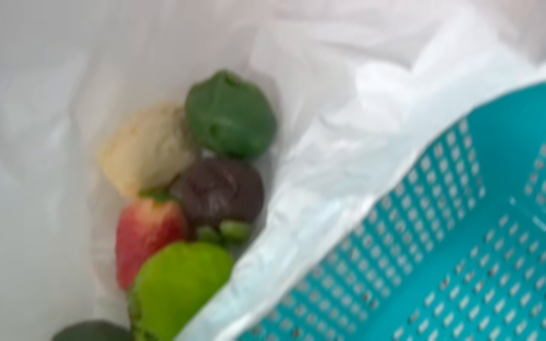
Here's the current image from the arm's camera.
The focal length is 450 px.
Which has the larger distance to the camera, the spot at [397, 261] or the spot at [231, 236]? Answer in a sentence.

Of the spot at [397, 261] and the spot at [231, 236], the camera is farther from the spot at [231, 236].

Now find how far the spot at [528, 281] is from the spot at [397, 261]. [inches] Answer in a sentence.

Measured point to point, the spot at [397, 261] and the spot at [528, 281] are 3.6 in apart.

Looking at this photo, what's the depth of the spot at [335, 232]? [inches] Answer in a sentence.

The range from the camera to the spot at [335, 232] is 7.7 in.

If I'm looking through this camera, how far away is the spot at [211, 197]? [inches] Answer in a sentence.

The estimated depth of the spot at [211, 197] from the camera is 13.9 in.

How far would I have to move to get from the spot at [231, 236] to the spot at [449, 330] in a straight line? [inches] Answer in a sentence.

The spot at [231, 236] and the spot at [449, 330] sit about 6.8 in from each other.

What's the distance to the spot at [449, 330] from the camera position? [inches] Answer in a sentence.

The camera is separated from the spot at [449, 330] by 11.0 in.

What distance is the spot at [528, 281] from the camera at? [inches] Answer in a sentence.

The distance from the camera to the spot at [528, 281] is 10.6 in.

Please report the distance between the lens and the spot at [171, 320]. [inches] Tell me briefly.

The spot at [171, 320] sits 11.8 in from the camera.

